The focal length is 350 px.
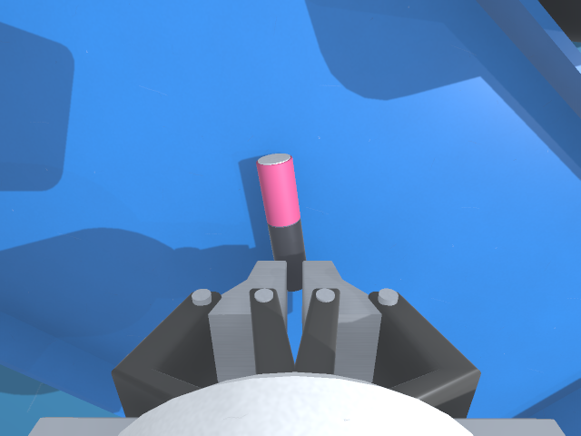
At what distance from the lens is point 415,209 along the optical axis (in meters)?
0.112

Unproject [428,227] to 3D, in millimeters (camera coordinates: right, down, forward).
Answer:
(46, 3, 115)

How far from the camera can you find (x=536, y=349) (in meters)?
0.139

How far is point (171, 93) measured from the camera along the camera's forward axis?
0.097 metres

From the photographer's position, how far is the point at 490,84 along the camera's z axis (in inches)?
3.74

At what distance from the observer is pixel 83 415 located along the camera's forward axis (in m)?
0.166

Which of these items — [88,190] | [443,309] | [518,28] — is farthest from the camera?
[443,309]

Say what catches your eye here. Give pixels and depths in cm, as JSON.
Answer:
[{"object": "tray", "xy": [372, 138], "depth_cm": 10.2}, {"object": "battery", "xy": [283, 214], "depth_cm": 10.2}]

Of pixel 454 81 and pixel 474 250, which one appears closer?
pixel 454 81

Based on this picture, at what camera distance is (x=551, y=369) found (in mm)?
144

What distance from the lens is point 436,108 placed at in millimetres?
98

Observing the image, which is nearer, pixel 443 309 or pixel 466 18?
pixel 466 18

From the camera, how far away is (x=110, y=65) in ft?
0.308

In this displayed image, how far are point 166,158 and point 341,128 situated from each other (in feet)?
0.174

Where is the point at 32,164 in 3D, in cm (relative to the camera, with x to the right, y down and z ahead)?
(-7.9, -1.6, 10.7)

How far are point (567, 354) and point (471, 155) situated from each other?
0.100 metres

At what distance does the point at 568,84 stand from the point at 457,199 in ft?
0.130
